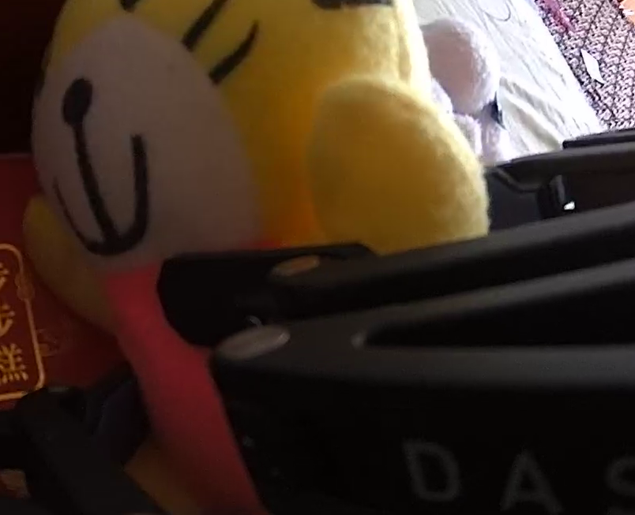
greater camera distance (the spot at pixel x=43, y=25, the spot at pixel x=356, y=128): spot at pixel x=43, y=25
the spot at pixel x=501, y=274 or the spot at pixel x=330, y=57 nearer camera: spot at pixel x=501, y=274
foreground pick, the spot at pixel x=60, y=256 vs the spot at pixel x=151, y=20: spot at pixel x=151, y=20
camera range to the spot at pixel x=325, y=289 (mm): 69
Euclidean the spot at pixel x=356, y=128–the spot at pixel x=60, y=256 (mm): 99
